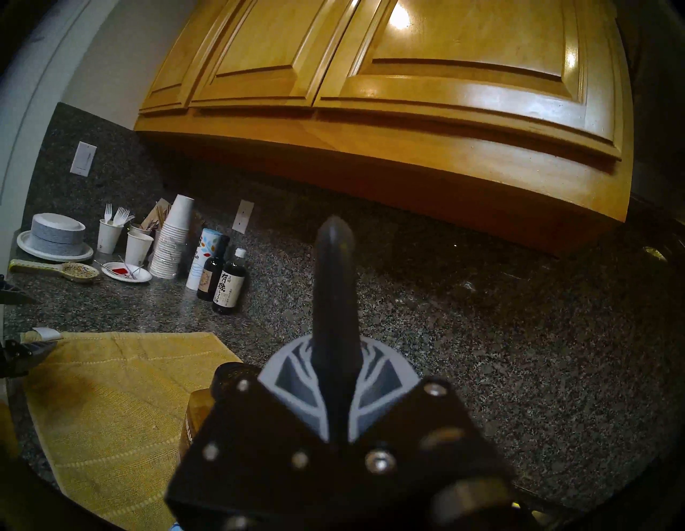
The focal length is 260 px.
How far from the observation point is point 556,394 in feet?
1.37

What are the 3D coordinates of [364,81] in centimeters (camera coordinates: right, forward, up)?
(3.6, 34.5, 25.6)

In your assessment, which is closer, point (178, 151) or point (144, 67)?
point (144, 67)

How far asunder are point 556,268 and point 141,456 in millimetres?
726

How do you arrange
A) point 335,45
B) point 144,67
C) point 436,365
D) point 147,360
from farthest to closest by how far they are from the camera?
point 144,67 > point 436,365 > point 147,360 > point 335,45

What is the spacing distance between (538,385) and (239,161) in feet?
3.17

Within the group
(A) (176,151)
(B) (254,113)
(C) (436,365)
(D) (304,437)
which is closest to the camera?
(D) (304,437)

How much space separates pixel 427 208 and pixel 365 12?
1.191 ft

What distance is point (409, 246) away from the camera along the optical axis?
1.954ft

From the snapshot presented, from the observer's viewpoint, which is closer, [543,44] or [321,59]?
[543,44]

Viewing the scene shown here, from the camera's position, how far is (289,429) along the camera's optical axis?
63 millimetres

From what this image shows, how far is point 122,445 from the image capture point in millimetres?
255

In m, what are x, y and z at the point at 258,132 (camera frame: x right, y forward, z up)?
(-0.149, 0.471, 0.246)

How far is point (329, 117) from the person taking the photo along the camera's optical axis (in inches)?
15.50

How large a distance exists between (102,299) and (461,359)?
84.2 centimetres

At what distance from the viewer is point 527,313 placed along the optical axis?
0.47 metres

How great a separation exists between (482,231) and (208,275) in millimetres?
773

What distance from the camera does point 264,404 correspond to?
0.07m

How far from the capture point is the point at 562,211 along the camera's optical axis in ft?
0.85

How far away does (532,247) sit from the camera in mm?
461

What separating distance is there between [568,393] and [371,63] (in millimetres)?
668

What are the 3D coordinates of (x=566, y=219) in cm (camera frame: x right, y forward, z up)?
(27.4, 27.4, 5.2)
